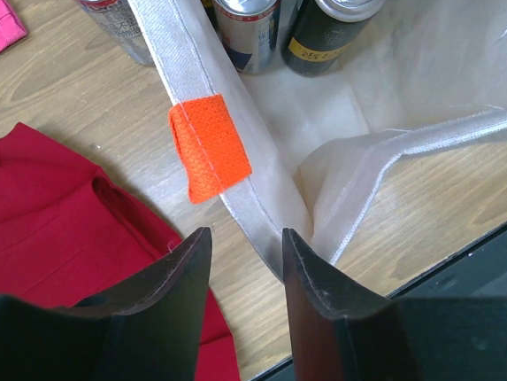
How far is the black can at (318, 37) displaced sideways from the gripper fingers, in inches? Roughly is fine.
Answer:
2 right
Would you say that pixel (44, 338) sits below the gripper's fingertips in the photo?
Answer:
yes
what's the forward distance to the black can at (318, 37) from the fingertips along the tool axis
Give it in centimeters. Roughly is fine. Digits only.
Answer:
18
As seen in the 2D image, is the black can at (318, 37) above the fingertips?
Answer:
yes
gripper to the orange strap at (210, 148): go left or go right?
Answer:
left
